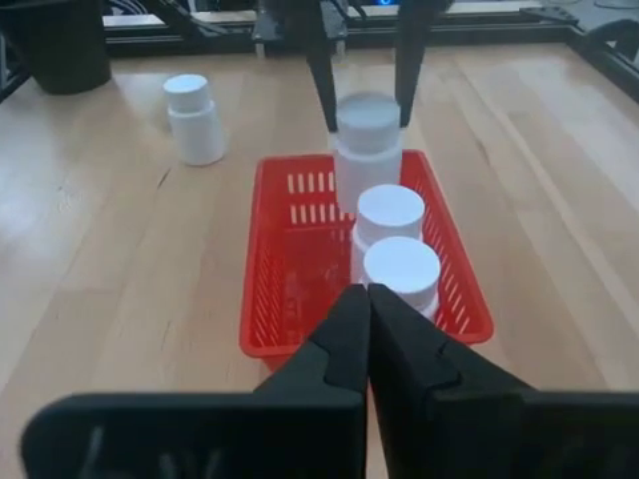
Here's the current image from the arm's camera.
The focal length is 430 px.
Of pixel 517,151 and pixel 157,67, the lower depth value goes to pixel 517,151.
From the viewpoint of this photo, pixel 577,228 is 310 mm away.
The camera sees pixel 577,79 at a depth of 497 mm.
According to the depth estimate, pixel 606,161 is 373 mm from the camera.
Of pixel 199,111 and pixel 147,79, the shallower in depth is pixel 199,111.
